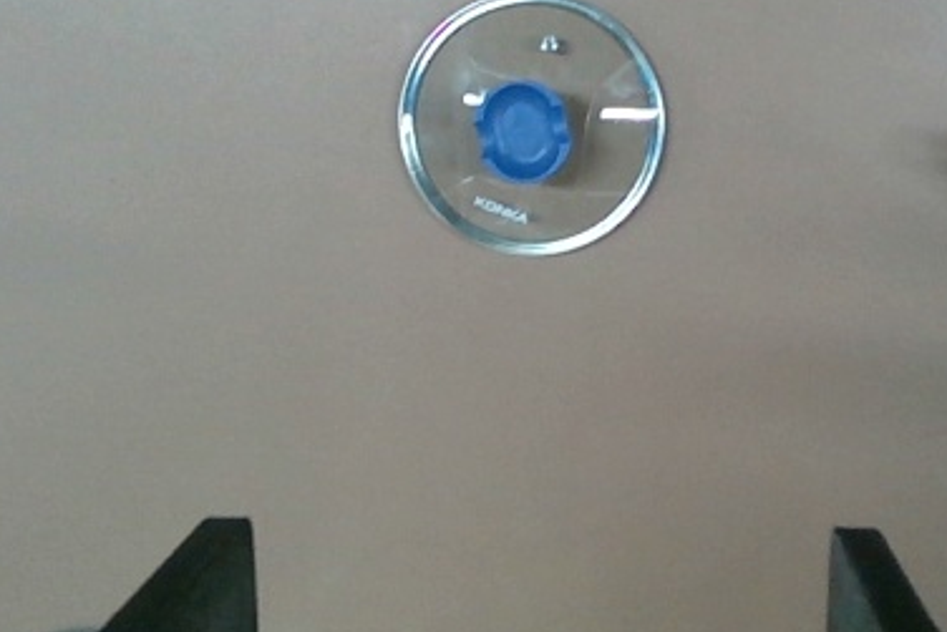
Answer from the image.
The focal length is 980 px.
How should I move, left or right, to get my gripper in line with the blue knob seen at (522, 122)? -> Left.
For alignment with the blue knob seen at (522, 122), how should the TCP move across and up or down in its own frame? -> Left 0.040 m, up 0.080 m.
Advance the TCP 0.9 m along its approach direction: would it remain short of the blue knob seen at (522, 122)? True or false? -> false
